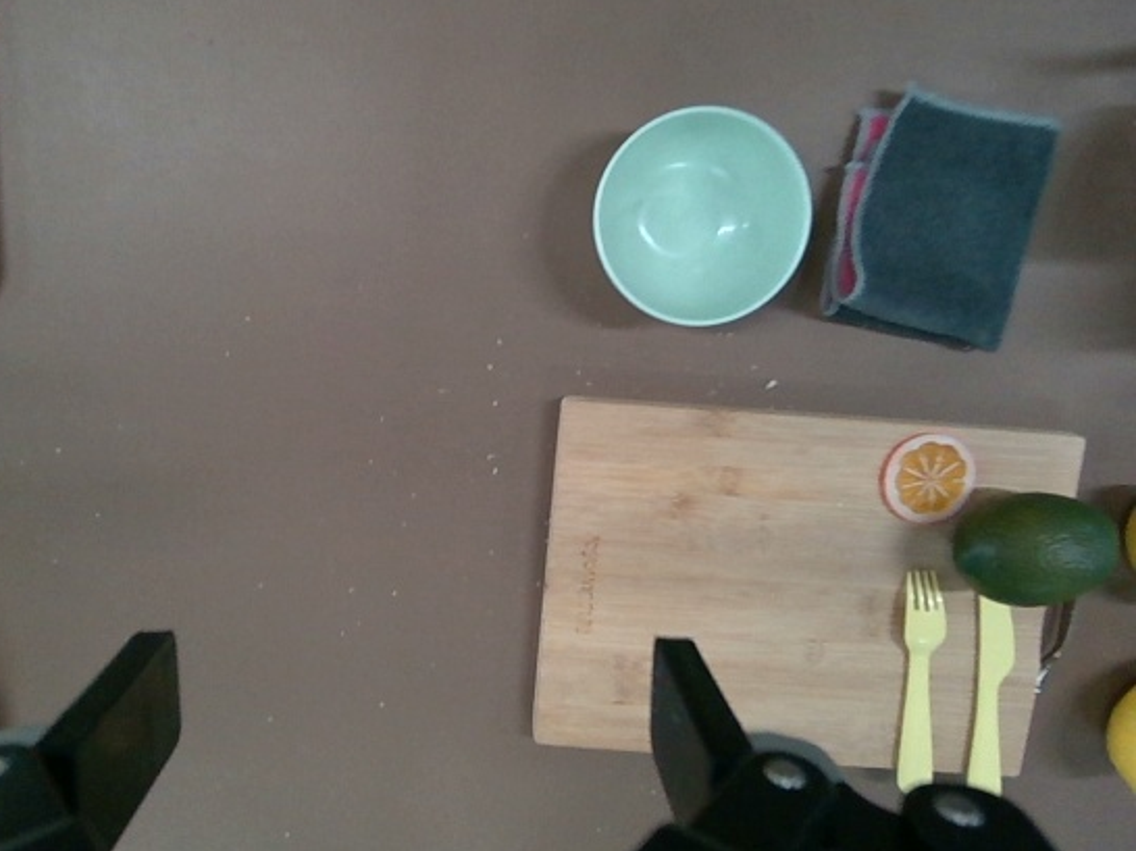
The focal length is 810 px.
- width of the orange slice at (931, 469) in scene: 6 centimetres
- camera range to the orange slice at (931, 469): 50 centimetres
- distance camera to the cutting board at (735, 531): 51 centimetres
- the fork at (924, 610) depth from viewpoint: 51 centimetres
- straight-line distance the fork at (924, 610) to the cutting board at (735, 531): 13 centimetres
